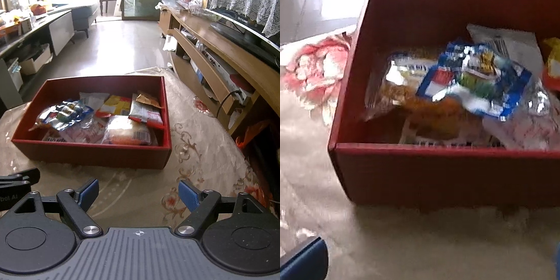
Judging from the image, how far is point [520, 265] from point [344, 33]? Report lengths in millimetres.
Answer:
roughly 280 mm
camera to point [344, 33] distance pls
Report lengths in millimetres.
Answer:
roughly 380 mm
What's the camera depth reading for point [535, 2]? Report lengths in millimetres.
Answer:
roughly 321 mm
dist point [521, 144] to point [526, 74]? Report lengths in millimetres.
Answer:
roughly 66 mm
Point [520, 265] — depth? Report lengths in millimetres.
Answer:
roughly 240 mm
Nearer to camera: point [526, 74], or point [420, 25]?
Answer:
point [526, 74]
